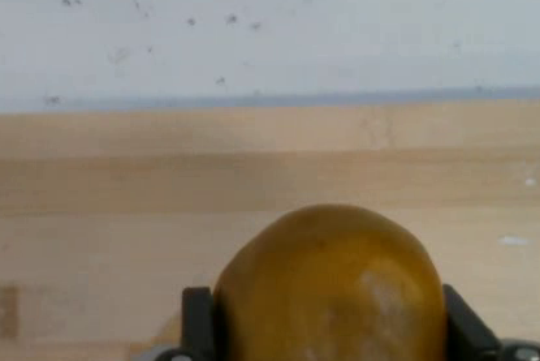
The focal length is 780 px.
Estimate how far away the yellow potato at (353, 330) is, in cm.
16.1
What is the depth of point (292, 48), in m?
0.35
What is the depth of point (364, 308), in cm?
15.7
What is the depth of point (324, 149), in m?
0.32
